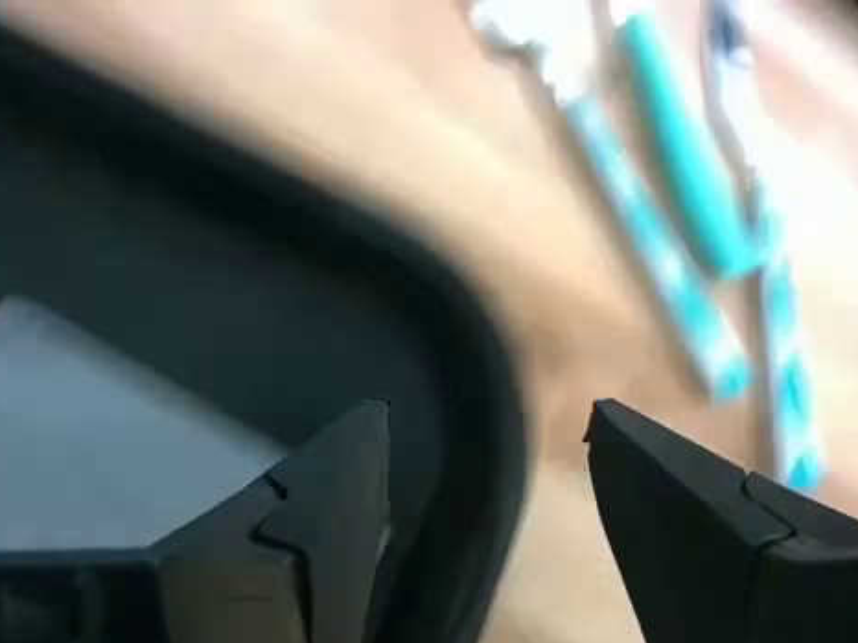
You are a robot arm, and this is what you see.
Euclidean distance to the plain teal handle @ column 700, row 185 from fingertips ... 0.168 m
